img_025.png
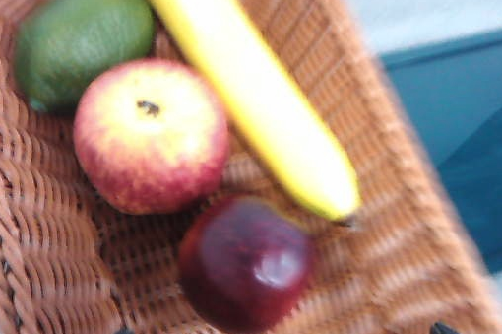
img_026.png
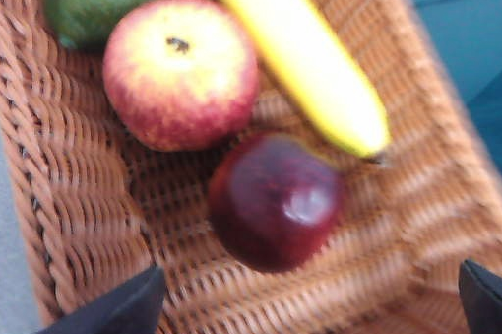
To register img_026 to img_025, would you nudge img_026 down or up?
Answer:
down
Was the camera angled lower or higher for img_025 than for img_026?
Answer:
higher
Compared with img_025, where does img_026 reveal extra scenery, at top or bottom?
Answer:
bottom
